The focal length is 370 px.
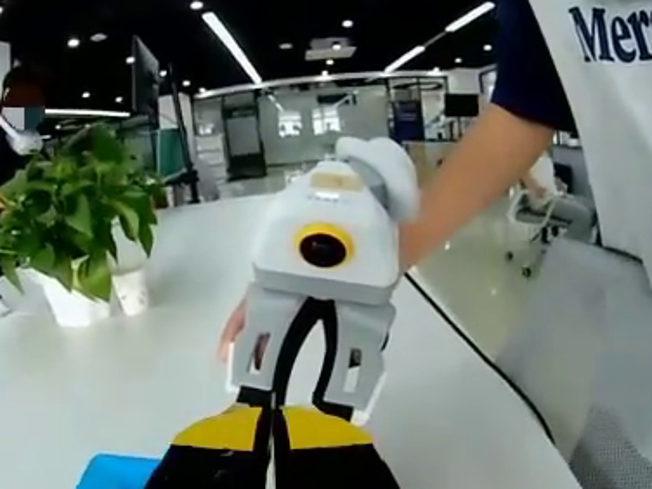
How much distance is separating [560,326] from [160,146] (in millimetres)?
1706

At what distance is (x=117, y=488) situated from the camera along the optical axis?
0.718 ft

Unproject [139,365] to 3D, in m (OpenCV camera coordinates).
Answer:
(-0.248, 0.167, 0.431)

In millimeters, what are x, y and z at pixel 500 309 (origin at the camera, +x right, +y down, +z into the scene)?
(1045, 378, 1977)

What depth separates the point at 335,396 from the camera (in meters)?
0.170

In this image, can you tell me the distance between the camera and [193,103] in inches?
204.10

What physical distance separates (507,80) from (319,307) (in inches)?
11.44

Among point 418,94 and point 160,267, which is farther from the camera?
point 418,94

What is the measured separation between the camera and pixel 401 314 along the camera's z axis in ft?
1.753

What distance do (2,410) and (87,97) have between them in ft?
17.920

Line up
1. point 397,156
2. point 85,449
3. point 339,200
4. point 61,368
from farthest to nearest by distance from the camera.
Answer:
point 61,368, point 85,449, point 397,156, point 339,200

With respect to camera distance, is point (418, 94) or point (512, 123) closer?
point (512, 123)

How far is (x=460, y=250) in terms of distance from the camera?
9.815 feet

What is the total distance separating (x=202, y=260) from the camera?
2.777ft

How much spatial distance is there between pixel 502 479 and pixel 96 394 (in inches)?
17.91

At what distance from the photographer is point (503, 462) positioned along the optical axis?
0.832ft

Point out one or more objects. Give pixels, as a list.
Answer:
- potted plant (63, 233)

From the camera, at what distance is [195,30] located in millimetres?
3756
